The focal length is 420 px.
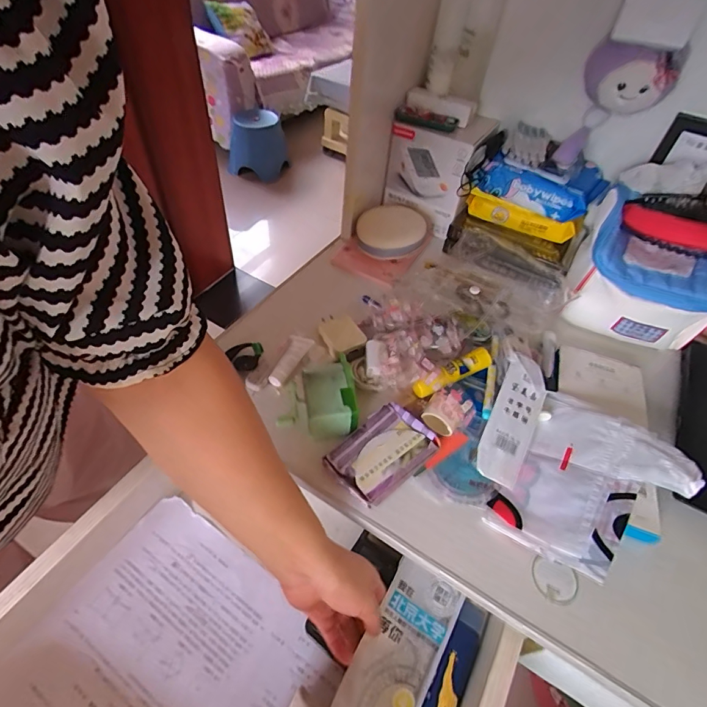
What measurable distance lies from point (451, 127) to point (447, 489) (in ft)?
1.660

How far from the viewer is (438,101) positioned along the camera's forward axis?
0.621 meters

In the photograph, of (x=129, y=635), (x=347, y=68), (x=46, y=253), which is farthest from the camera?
(x=347, y=68)

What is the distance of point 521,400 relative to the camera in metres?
0.459

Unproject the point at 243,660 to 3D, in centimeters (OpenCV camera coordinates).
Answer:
(-11.5, 32.0, 43.9)

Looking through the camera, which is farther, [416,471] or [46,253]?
[416,471]

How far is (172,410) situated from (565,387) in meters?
0.423

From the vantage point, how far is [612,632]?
0.357 m

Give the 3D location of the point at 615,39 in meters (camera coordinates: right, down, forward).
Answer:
(0.289, -0.346, 0.464)

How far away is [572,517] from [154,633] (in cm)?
44.1

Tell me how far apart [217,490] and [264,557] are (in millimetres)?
77

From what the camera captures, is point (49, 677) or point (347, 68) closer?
point (49, 677)

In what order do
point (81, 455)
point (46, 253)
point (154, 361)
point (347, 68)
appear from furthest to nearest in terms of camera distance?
point (347, 68) → point (81, 455) → point (154, 361) → point (46, 253)

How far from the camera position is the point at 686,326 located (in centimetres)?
51.7

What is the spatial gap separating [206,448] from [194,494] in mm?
49

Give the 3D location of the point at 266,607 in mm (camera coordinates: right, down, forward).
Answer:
(-97, 282, 469)

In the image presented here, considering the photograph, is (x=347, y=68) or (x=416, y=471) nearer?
(x=416, y=471)

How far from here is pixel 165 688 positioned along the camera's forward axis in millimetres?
418

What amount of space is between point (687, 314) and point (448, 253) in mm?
324

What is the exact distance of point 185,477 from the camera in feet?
1.070

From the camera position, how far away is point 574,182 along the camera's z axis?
579mm

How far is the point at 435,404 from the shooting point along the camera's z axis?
1.445 feet

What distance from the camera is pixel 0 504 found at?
0.342m
